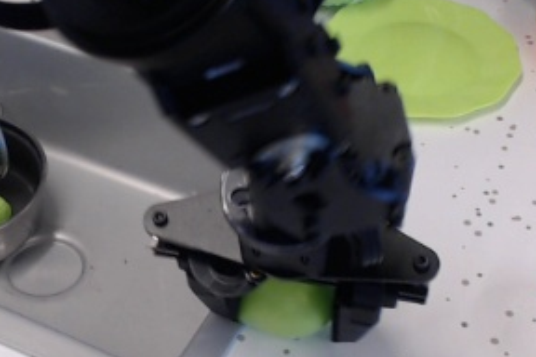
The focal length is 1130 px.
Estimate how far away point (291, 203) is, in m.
0.300
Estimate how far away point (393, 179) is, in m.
0.316
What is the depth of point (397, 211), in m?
0.326
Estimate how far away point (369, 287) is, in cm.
39.4
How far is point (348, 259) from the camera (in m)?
0.384
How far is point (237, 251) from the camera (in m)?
0.388
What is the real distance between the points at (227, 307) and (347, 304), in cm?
5.3
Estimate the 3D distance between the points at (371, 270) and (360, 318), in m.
0.028
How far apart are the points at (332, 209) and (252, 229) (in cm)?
3.8
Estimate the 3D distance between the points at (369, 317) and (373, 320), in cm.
0.4
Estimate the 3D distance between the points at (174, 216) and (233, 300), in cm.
6.2
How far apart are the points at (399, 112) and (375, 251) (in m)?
0.080
